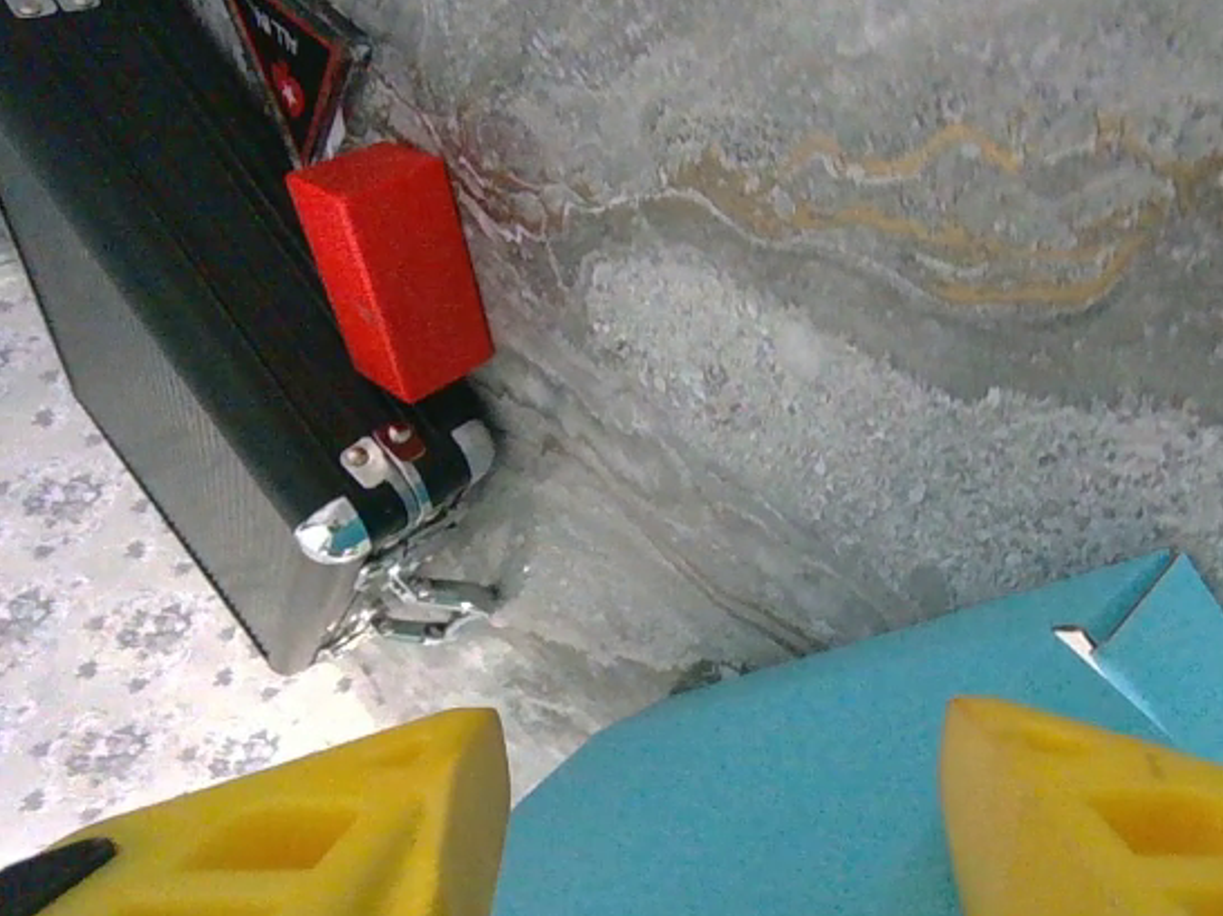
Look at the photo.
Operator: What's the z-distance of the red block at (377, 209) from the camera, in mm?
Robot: ~211 millimeters
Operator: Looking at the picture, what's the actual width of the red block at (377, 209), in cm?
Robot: ~3.8 centimeters
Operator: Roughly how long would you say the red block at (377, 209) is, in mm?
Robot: ~65 millimeters
